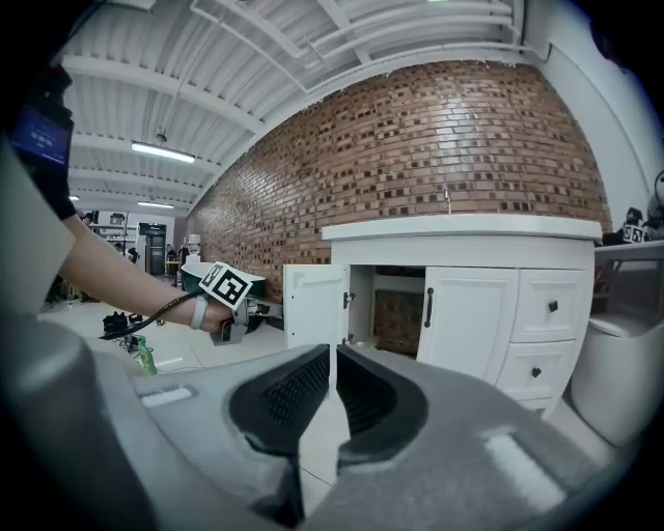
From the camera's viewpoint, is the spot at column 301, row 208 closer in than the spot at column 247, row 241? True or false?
True.

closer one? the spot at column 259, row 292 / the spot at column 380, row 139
The spot at column 380, row 139.

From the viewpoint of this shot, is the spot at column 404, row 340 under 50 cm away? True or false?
False.

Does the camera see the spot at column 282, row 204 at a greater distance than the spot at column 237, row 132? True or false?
False.

